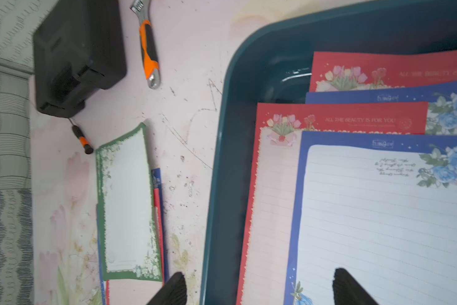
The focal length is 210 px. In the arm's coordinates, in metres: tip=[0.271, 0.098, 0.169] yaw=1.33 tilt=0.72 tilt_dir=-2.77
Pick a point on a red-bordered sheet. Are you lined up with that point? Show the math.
Red-bordered sheet: pixel (341, 71)
Going straight down, the gripper lands at: (318, 228)
Error right in the image: about 0.029 m
Error up in the image: about 0.154 m
Image right, in the arm's axes = (cos(yaw), sin(yaw)) = (cos(1.33), sin(1.33)) = (0.238, 0.971)
Image up, in the arm's axes = (-sin(yaw), cos(yaw)) = (-0.971, 0.238)
Move = error right * image right + error up * image up = 0.029 * (0.238, 0.971) + 0.154 * (-0.971, 0.238) = (-0.143, 0.065) m
Goal = tip + move = (0.271, 0.098) + (-0.143, 0.065) = (0.128, 0.163) m
Length of the move = sqrt((-0.143)^2 + 0.065^2) = 0.157 m
Lined up (within 0.02 m)? 0.157 >= 0.02, so no
